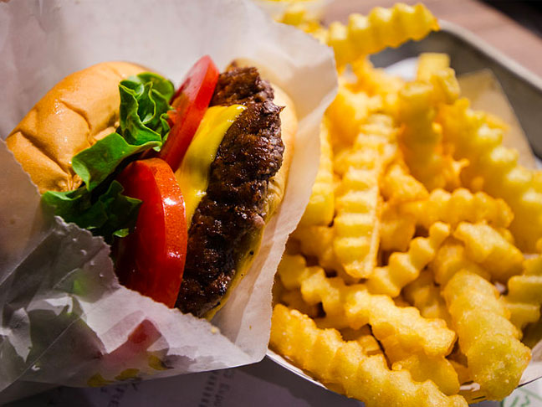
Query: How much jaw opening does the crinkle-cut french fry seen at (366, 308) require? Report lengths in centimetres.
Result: Approximately 1.4 centimeters
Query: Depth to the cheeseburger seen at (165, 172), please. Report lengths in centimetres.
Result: Approximately 26.3 centimeters
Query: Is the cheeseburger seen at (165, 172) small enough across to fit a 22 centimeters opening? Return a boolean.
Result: True
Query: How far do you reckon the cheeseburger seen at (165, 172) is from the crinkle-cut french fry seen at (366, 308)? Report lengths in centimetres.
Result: Approximately 9.2 centimeters
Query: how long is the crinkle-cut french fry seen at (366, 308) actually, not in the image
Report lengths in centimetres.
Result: Approximately 7.2 centimeters
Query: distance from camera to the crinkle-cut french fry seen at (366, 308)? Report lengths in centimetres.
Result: Approximately 27.7 centimeters
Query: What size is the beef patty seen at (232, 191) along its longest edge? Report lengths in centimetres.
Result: Approximately 9.0 centimeters
